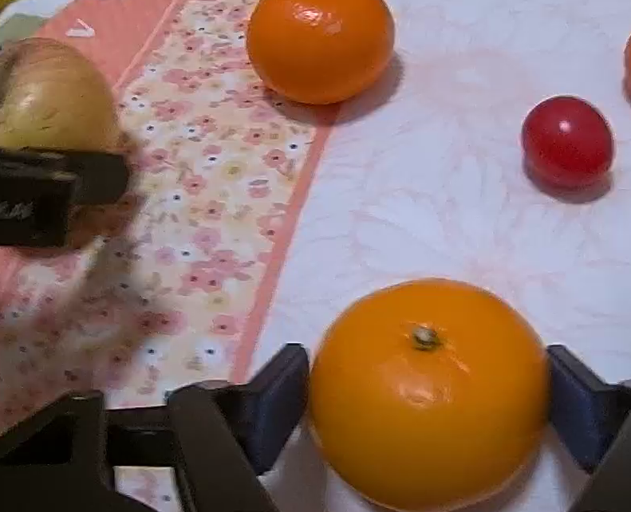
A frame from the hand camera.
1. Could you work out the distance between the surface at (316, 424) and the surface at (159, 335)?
8.8 centimetres
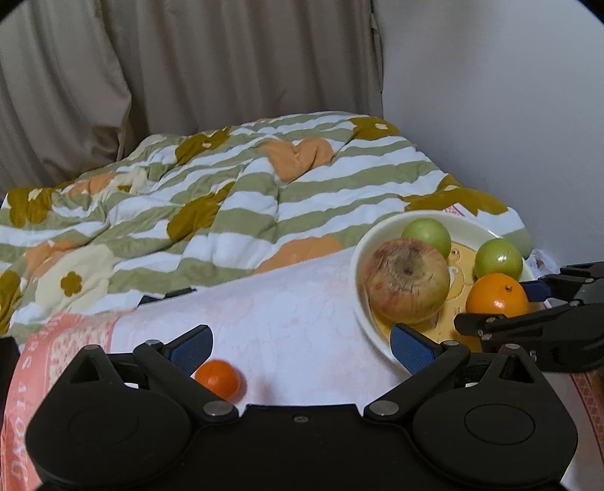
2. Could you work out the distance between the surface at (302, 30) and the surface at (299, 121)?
46.1 centimetres
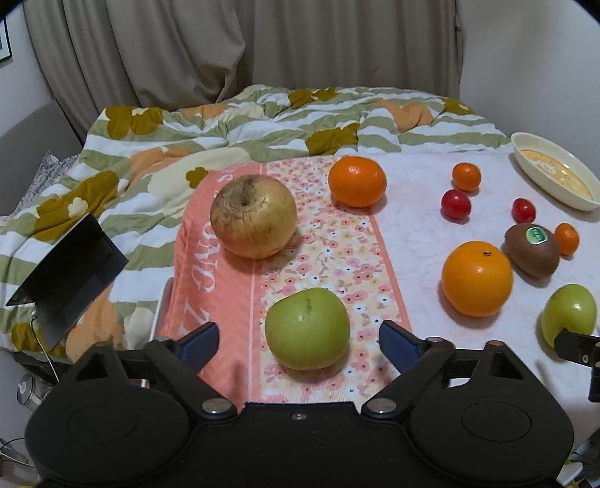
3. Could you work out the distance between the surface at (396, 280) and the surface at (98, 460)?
22.0 centimetres
